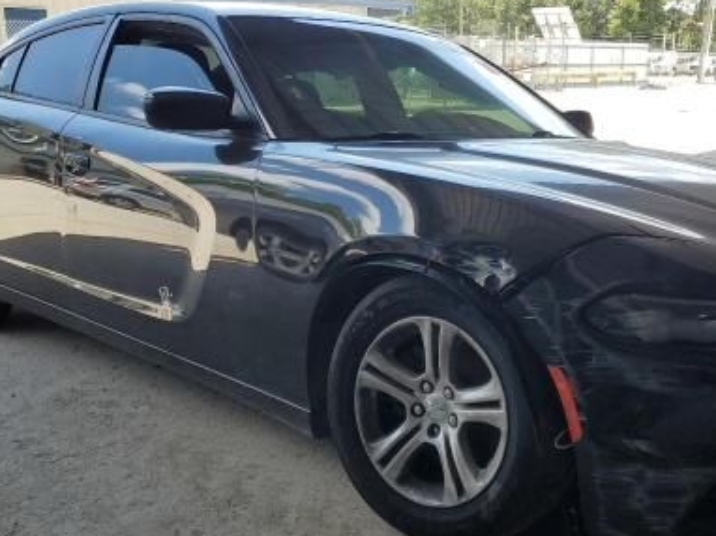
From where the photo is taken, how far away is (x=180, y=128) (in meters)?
3.23

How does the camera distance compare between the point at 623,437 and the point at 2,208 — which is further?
the point at 2,208

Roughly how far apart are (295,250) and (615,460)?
3.83ft

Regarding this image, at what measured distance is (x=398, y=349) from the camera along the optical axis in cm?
276

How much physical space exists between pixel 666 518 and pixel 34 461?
2.14 meters

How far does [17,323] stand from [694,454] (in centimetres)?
384

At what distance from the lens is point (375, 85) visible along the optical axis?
3629 mm

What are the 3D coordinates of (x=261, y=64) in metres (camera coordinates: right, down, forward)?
(-0.32, -0.68, 3.44)

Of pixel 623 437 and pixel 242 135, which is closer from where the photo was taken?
pixel 623 437

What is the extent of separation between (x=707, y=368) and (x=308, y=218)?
1249 millimetres

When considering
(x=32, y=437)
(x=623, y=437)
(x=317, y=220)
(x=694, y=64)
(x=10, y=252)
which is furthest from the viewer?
(x=694, y=64)

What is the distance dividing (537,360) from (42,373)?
261 centimetres

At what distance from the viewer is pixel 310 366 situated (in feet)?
9.82

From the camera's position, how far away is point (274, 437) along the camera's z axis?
359 cm

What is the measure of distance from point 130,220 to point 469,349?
1545 mm

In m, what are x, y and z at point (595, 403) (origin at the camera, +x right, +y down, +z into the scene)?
(0.54, 0.31, 2.26)

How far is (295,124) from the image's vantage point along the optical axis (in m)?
3.26

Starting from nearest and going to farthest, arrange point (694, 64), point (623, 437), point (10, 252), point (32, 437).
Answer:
point (623, 437)
point (32, 437)
point (10, 252)
point (694, 64)

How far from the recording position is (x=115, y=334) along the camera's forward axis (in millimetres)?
3886

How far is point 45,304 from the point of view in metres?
4.30

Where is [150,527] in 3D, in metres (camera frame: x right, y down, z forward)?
(-0.59, 0.75, 2.93)

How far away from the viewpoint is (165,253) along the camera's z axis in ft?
11.4

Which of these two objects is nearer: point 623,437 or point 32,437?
point 623,437
